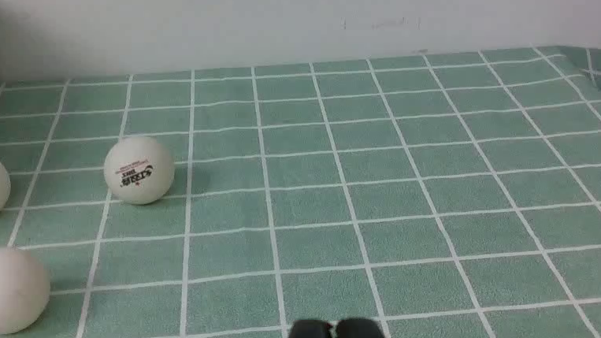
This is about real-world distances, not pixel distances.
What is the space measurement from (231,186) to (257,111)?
0.100 metres

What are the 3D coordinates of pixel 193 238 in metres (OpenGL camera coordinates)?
(-0.060, -0.039, -0.397)

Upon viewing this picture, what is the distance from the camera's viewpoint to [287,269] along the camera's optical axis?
37.4 cm

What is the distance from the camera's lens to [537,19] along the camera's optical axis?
0.598m

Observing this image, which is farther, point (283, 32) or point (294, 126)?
point (283, 32)

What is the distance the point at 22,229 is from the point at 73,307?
78 mm

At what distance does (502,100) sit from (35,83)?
0.360m

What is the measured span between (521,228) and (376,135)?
0.129 meters

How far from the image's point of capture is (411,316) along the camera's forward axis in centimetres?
34.4

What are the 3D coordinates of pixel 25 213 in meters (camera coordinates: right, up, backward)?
(-0.160, -0.026, -0.420)

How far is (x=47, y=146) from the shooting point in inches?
19.03

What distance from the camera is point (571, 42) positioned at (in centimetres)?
61.5

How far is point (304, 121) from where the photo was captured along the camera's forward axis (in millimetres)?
509

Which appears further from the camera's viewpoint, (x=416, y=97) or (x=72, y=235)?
(x=416, y=97)

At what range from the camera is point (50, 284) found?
0.338m

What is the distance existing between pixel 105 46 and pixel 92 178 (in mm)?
157

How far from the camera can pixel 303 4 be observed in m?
0.566

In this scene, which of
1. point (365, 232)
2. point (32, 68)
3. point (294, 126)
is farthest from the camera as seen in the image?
point (32, 68)

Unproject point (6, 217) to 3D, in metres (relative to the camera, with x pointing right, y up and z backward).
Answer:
(-0.169, -0.028, -0.416)

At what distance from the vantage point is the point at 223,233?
401 millimetres

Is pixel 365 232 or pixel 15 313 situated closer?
pixel 15 313

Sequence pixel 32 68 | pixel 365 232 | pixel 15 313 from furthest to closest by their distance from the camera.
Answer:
1. pixel 32 68
2. pixel 365 232
3. pixel 15 313

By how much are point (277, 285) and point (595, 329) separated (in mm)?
154
